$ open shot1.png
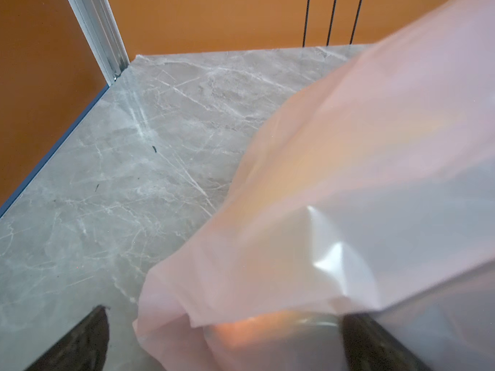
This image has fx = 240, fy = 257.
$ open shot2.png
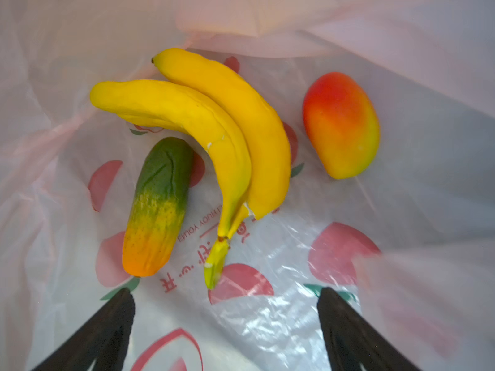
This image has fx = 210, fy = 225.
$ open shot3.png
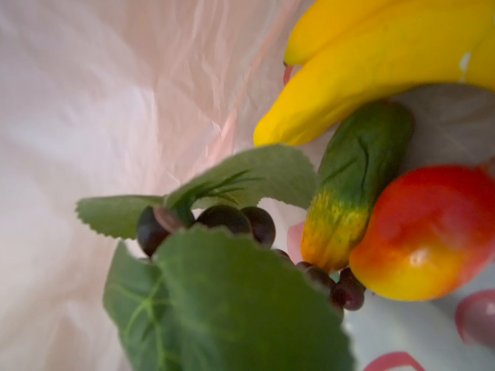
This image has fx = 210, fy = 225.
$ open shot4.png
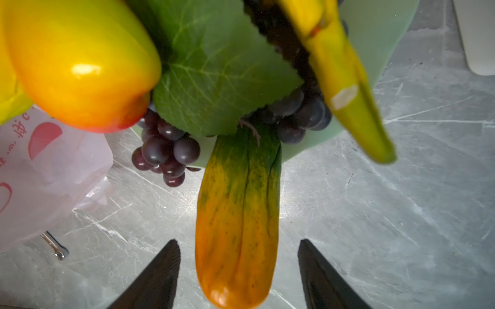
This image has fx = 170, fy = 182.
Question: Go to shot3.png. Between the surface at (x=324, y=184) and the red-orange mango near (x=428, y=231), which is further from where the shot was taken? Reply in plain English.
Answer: Of the red-orange mango near (x=428, y=231) and the surface at (x=324, y=184), the more remote from the camera is the surface at (x=324, y=184).

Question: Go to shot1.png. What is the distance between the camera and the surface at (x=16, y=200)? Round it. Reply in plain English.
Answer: The surface at (x=16, y=200) lies at roughly 0.22 meters from the camera.

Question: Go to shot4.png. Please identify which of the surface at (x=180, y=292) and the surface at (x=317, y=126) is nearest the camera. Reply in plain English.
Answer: Of the surface at (x=180, y=292) and the surface at (x=317, y=126), nearest the camera position is the surface at (x=317, y=126).

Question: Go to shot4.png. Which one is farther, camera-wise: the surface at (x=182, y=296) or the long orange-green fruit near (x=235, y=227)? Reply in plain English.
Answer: Comparing the long orange-green fruit near (x=235, y=227) and the surface at (x=182, y=296), the more distant object is the surface at (x=182, y=296).

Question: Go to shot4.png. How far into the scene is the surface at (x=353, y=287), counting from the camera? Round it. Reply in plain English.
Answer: From the lens, the surface at (x=353, y=287) is about 0.23 meters away.

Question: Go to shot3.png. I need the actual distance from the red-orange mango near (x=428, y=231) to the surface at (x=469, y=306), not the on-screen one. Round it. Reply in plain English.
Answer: The surface at (x=469, y=306) lies at a distance from the red-orange mango near (x=428, y=231) of about 0.06 meters.

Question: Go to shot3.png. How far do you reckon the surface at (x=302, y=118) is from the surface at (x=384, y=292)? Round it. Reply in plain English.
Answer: The actual distance between the surface at (x=302, y=118) and the surface at (x=384, y=292) is close to 0.11 meters.

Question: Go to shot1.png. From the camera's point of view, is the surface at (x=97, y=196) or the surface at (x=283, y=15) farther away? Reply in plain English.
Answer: Of the surface at (x=283, y=15) and the surface at (x=97, y=196), the one with the larger depth is the surface at (x=283, y=15).

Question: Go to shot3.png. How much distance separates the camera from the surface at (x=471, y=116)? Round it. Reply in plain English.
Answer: The surface at (x=471, y=116) is at a depth of 0.12 meters.

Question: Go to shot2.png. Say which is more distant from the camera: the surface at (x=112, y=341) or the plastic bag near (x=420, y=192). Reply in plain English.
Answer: Between the surface at (x=112, y=341) and the plastic bag near (x=420, y=192), the greater distance from the camera belongs to the plastic bag near (x=420, y=192).

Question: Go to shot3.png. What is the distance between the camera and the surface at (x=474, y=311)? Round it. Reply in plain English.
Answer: The camera is separated from the surface at (x=474, y=311) by 0.13 meters.

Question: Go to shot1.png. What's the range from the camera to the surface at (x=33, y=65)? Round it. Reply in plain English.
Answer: As far as I can tell, the surface at (x=33, y=65) is 0.29 meters from the camera.

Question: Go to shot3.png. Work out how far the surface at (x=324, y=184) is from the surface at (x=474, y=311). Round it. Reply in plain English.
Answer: Straight-line distance, the surface at (x=324, y=184) to the surface at (x=474, y=311): 0.10 meters.

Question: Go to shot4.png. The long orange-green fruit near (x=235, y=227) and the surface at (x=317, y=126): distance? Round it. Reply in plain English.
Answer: The long orange-green fruit near (x=235, y=227) and the surface at (x=317, y=126) are 0.07 meters apart.

